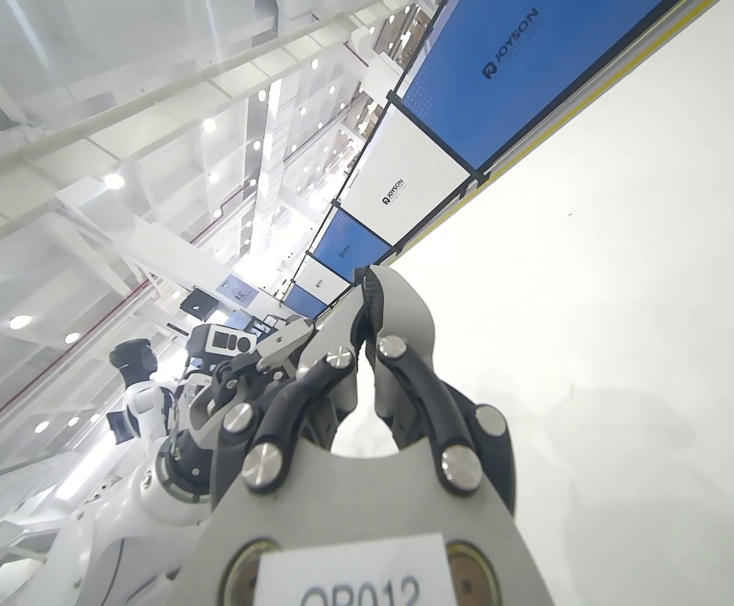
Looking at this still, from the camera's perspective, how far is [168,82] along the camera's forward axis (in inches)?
180.90

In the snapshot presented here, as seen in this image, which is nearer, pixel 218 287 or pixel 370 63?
pixel 218 287

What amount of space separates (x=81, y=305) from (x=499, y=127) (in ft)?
24.288

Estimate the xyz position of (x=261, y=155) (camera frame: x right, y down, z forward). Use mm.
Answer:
(-2684, -3226, 6257)

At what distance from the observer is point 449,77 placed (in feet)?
6.071

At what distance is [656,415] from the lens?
0.122 metres

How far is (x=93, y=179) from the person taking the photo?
3790 mm

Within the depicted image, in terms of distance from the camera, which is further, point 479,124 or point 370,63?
point 370,63

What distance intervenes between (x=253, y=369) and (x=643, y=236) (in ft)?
1.000

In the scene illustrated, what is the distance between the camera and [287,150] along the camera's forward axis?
6524mm

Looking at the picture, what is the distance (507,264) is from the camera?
29.2 cm

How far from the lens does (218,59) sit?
4962 millimetres

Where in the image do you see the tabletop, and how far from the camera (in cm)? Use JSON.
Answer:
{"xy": [573, 287], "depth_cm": 20.3}

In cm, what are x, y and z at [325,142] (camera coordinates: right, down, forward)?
(-117.1, -374.1, 660.3)

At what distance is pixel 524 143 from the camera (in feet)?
6.413

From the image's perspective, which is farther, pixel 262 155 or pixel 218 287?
pixel 262 155

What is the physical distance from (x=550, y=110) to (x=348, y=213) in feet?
6.777

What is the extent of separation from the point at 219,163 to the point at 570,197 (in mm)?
7259
